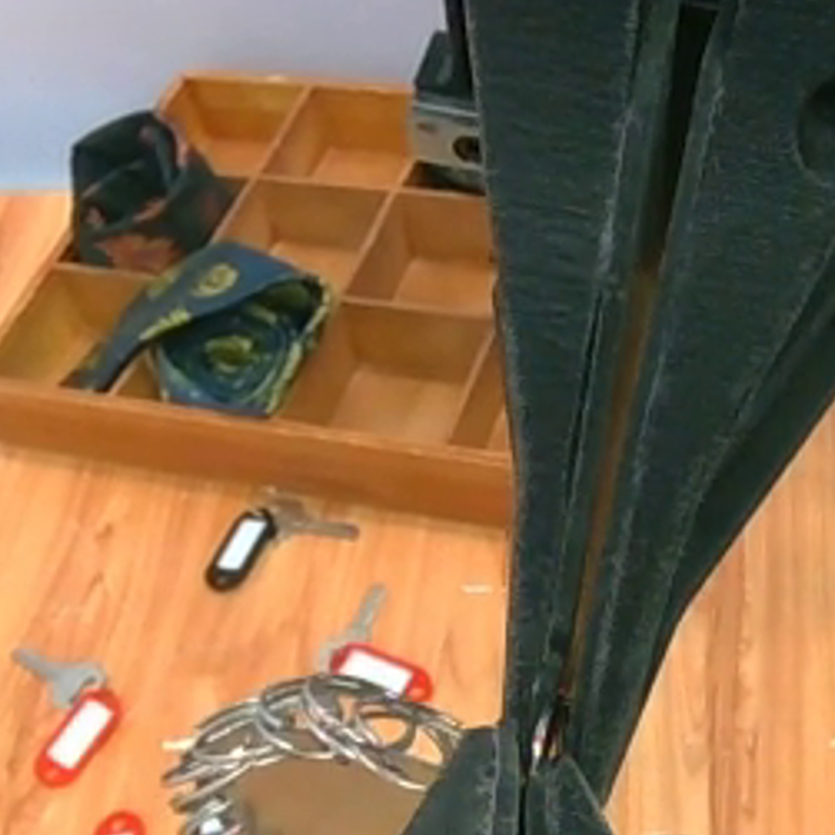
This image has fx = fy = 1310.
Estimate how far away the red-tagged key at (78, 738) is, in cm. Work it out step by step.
Real size ≈ 4.5 cm
Endpoints: (49, 782), (108, 694)
Apparent size = √((108 - 49)² + (782 - 694)²) = 106 px
Depth = focal length × real size / apparent size = 1310 × 4.5 / 106 = 55.6 cm
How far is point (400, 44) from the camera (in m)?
0.759
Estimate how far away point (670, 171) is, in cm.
13.1
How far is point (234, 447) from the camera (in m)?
0.621
